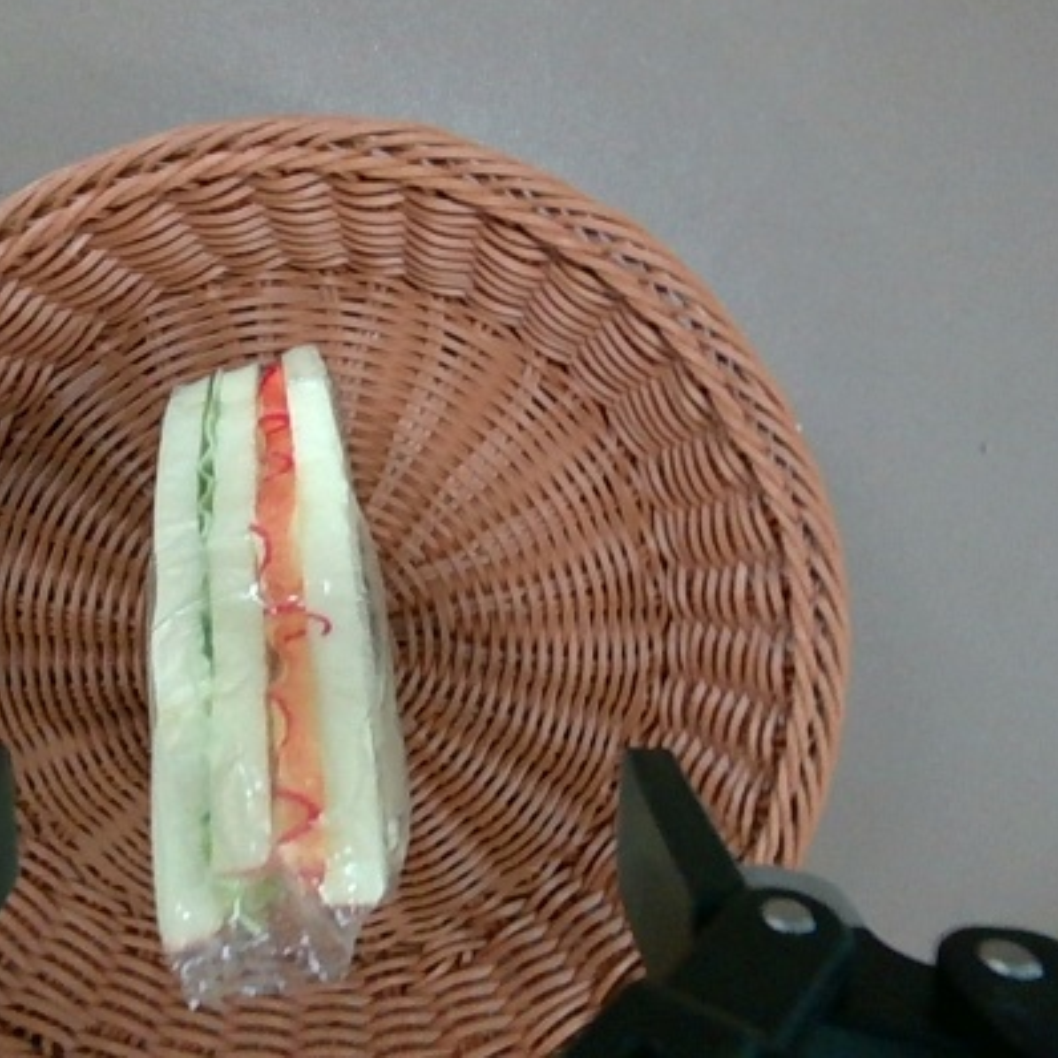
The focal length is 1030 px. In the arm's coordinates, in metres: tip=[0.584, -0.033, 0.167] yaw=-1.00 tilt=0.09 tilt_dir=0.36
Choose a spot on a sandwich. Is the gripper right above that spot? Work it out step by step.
Sandwich: pixel (267, 660)
Where the gripper would land: (339, 641)
Offset right in the image ≈ -0.016 m
Offset up in the image ≈ -0.003 m
Image right, in the arm's axes = (cos(yaw), sin(yaw)) = (cos(-1.00), sin(-1.00)) = (0.540, -0.841)
Image up, in the arm's axes = (-sin(yaw), cos(yaw)) = (0.841, 0.540)
Move = offset right * image right + offset up * image up = -0.016 * (0.540, -0.841) + (-0.003) * (0.841, 0.540) = (-0.011, 0.012) m
New position = tip + move = (0.584, -0.033) + (-0.011, 0.012) = (0.573, -0.021) m
Distance to move = sqrt((-0.011)^2 + 0.012^2) = 0.016 m
Lined up (within 0.02 m)? 0.016 < 0.02, so yes
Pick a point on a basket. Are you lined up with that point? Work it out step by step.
Basket: pixel (607, 447)
Where the gripper would land: (339, 641)
Offset right in the image ≈ 0.080 m
Offset up in the image ≈ 0.035 m
Image right, in the arm's axes = (cos(yaw), sin(yaw)) = (cos(-1.00), sin(-1.00)) = (0.540, -0.841)
Image up, in the arm's axes = (-sin(yaw), cos(yaw)) = (0.841, 0.540)
Move = offset right * image right + offset up * image up = 0.080 * (0.540, -0.841) + 0.035 * (0.841, 0.540) = (0.073, -0.048) m
New position = tip + move = (0.584, -0.033) + (0.073, -0.048) = (0.657, -0.081) m
Distance to move = sqrt(0.073^2 + (-0.048)^2) = 0.087 m
Lined up (within 0.02 m)? 0.087 >= 0.02, so no
